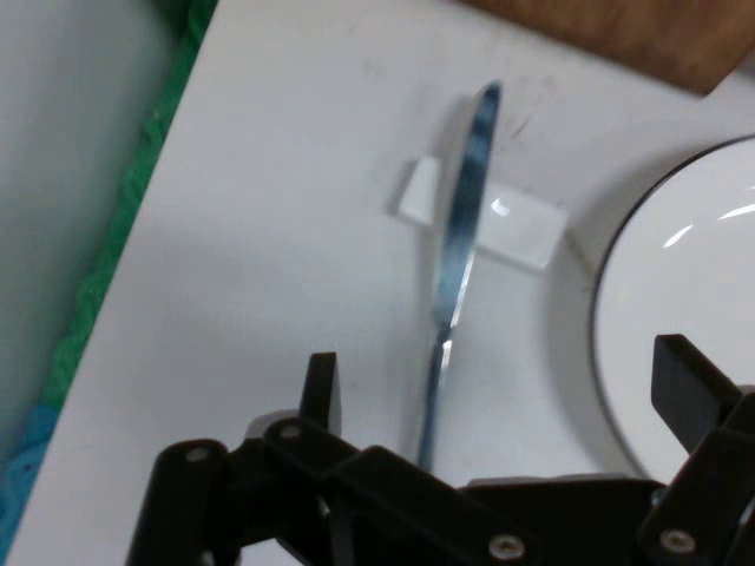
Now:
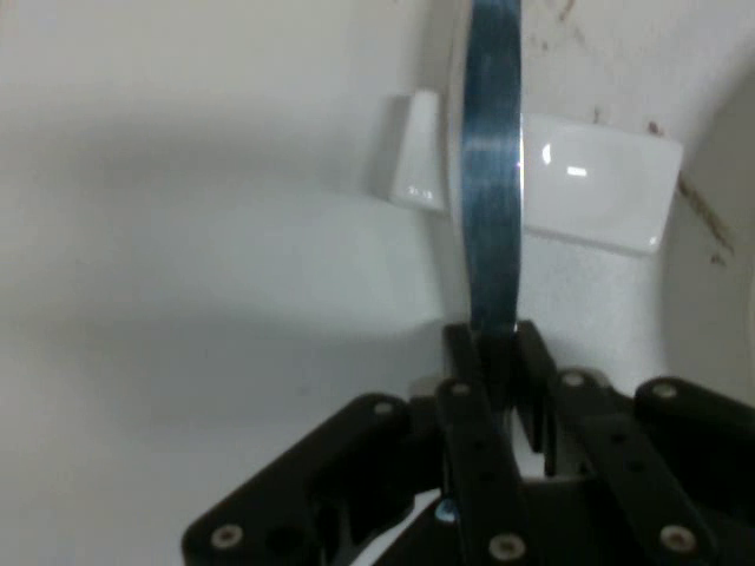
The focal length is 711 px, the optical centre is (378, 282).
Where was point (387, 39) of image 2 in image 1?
[413, 129]
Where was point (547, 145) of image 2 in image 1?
[496, 200]
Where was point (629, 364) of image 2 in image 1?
[524, 344]
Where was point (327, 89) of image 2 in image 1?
[373, 150]
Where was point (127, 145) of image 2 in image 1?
[248, 161]
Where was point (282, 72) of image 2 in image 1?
[348, 136]
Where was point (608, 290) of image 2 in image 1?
[518, 296]
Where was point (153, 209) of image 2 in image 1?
[255, 200]
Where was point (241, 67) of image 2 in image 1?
[325, 129]
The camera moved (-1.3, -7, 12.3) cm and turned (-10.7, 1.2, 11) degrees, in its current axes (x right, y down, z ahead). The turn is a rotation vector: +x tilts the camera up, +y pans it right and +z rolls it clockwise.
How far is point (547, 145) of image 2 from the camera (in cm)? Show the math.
Same point in image 1: (496, 200)
Lens distortion: small
Corrected for the turn = (496, 200) rotated by (10.7, -1.2, -11) degrees = (454, 41)
Shift in y = 41 - 145 = -104 px
Pixels from centre = 41 - 282 = -241 px
Depth = (focal length · move down - pixels from centre · move ahead) / shift = (711 · (-7) - (-241) · 12.3) / (-104) = (-4977 - (-2964.3)) / (-104) = -2012.7 / (-104) = 19.4 cm
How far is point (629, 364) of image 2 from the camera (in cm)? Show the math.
Same point in image 1: (524, 344)
Lens distortion: small
Corrected for the turn = (524, 344) rotated by (10.7, -1.2, -11) degrees = (506, 184)
Shift in y = 184 - 364 = -180 px
Pixels from centre = 184 - 282 = -98 px
Depth = (focal length · move down - pixels from centre · move ahead) / shift = (711 · (-7) - (-98) · 12.3) / (-180) = (-4977 - (-1205.4)) / (-180) = -3771.6 / (-180) = 21.0 cm
